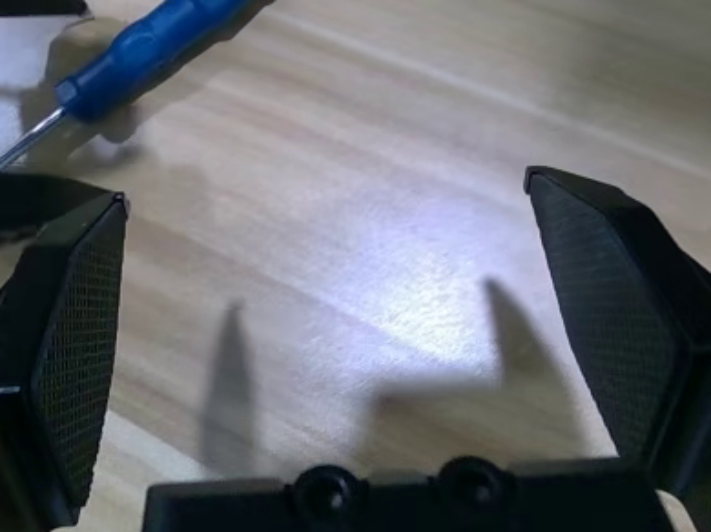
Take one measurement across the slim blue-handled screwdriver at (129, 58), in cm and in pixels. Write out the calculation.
Real size ≈ 1.8 cm
Edge pixels: (115, 41), (148, 81)
Size in pixels = sqrt((148 - 115)^2 + (81 - 41)^2) = 52 px
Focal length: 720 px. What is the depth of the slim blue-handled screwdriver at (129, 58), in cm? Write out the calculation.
Distance from the camera = focal length * real size / size in pixels = 720 * 1.8 / 52 = 24.9 cm
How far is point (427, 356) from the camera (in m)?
0.218
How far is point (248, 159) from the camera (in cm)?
24.3
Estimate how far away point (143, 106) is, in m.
0.255
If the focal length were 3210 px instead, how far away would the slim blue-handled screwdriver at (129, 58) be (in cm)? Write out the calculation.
Distance from the camera = focal length * real size / size in pixels = 3210 * 1.8 / 52 = 111.1 cm
